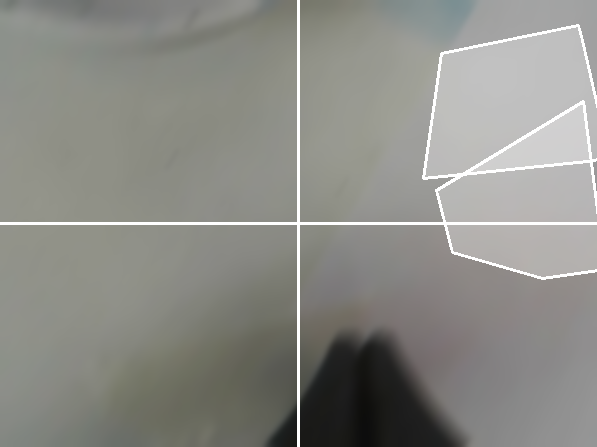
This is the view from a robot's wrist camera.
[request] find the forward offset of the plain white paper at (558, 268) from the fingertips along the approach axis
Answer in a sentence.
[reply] In the gripper's forward direction, the gap from the tips to the plain white paper at (558, 268) measures 2.9 centimetres.
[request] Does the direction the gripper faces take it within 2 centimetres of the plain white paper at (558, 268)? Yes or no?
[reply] no
